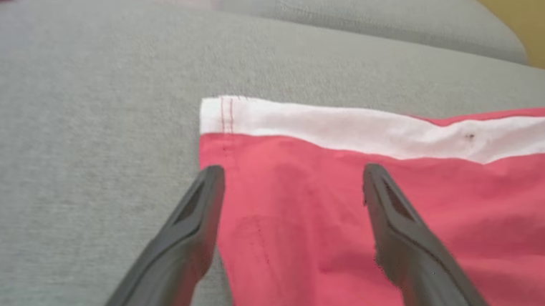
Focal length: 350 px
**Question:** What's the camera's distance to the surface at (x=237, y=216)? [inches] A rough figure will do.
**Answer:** It's about 6in away.

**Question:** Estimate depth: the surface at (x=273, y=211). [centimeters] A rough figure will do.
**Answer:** The surface at (x=273, y=211) sits about 15cm away.

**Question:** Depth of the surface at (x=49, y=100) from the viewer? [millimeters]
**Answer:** About 202mm.

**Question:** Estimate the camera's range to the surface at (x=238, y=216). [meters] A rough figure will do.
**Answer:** About 0.15m.

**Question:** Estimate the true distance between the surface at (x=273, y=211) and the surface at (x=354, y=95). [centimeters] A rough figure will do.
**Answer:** Approximately 15cm.

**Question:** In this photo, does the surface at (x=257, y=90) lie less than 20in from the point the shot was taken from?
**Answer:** yes

